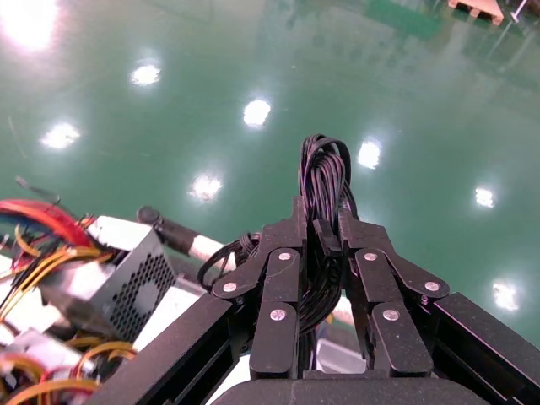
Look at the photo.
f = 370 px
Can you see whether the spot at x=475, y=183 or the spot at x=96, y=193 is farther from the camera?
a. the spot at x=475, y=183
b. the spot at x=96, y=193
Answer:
a
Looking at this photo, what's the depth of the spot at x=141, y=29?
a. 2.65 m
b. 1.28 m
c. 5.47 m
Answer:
a
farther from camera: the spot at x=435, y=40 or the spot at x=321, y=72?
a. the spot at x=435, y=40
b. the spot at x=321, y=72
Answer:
a
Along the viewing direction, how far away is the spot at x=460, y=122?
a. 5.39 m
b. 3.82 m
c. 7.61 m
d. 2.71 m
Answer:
d
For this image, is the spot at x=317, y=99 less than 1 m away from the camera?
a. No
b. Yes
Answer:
a
